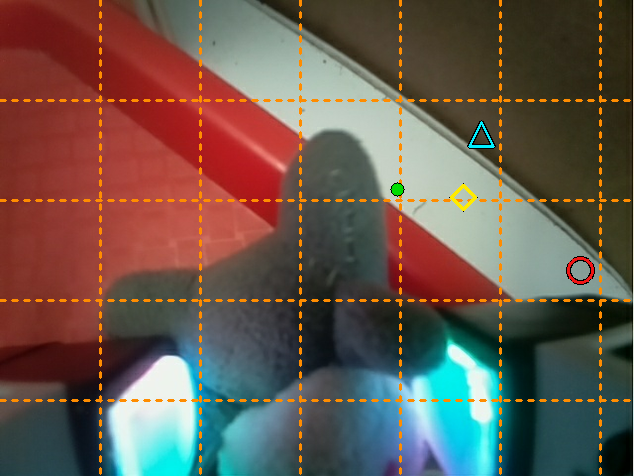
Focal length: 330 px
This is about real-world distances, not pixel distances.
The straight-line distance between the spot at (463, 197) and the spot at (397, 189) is 2 cm.
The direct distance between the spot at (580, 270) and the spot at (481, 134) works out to 5 cm.
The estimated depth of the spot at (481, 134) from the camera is 9 cm.
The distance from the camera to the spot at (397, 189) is 9 cm.
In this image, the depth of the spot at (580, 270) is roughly 9 cm.
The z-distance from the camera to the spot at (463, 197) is 9 cm.
